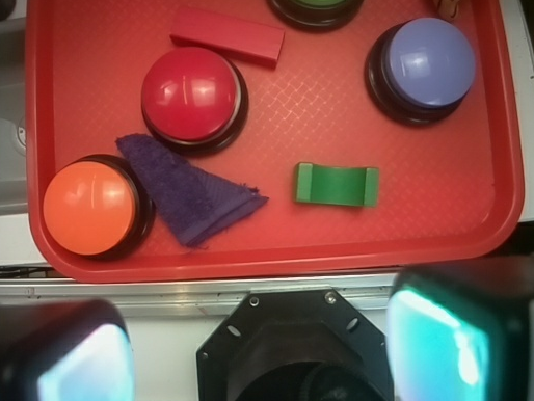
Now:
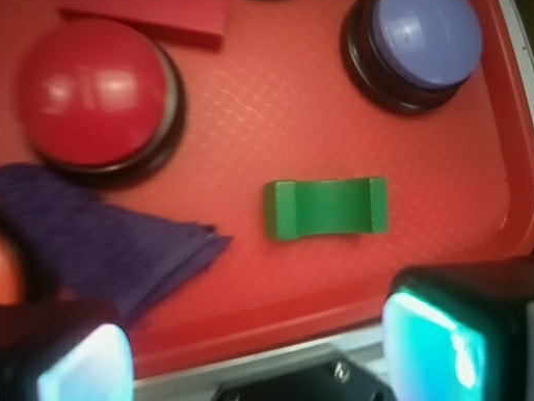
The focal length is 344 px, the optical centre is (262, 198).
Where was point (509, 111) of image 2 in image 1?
[502, 129]
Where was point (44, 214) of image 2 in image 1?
[152, 167]
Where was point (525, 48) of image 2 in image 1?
[533, 77]
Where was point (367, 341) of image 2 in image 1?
[354, 284]
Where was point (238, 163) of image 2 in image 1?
[278, 148]
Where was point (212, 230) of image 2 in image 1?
[255, 191]
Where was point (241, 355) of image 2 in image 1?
[264, 277]
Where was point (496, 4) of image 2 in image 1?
[503, 40]
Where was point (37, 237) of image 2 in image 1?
[146, 181]
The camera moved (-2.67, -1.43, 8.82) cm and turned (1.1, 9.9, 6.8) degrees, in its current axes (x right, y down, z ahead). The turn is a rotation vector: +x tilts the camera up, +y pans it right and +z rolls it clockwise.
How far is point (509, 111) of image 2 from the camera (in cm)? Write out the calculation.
In image 1: (502, 129)
Lens distortion: too large to triangulate
Depth ≈ 23.3 cm
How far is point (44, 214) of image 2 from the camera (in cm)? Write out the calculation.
In image 1: (152, 167)
Lens distortion: too large to triangulate
Depth ≈ 16.7 cm
